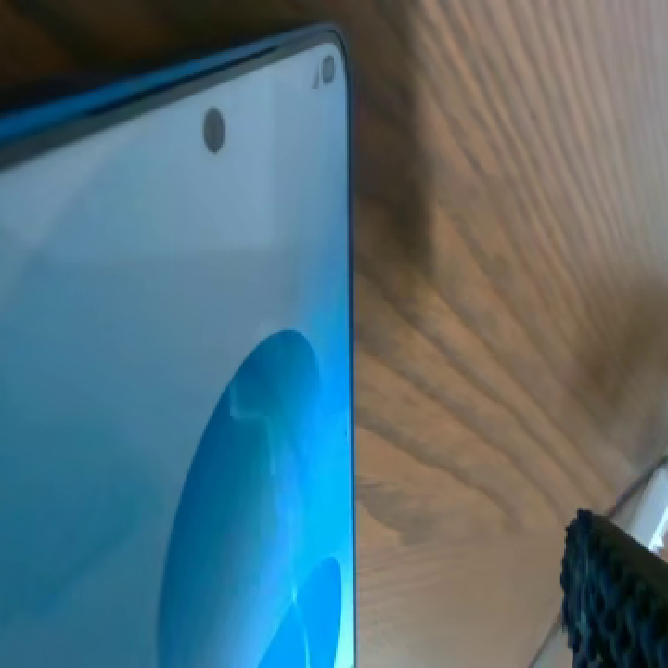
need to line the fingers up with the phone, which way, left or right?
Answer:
left
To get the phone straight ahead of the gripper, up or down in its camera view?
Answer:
up
